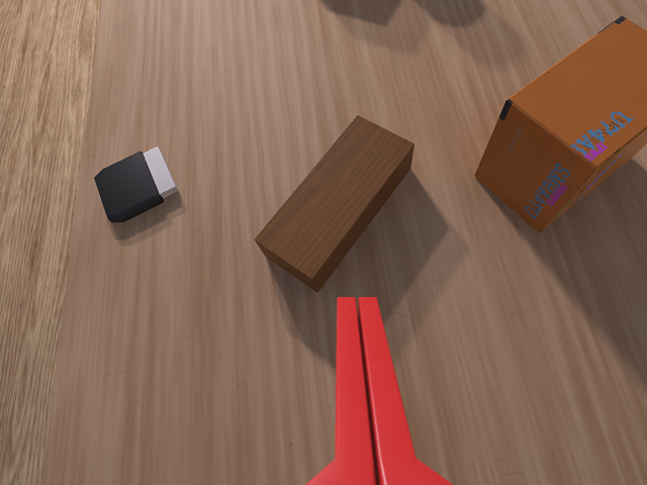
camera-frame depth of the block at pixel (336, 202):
0.206 m.
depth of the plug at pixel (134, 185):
0.243 m.
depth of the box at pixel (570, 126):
0.166 m.
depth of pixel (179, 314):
0.217 m.
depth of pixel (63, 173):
1.263 m.
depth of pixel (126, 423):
0.199 m.
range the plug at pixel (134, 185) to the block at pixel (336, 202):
0.122 m.
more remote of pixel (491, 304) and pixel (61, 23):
Pixel (61, 23).
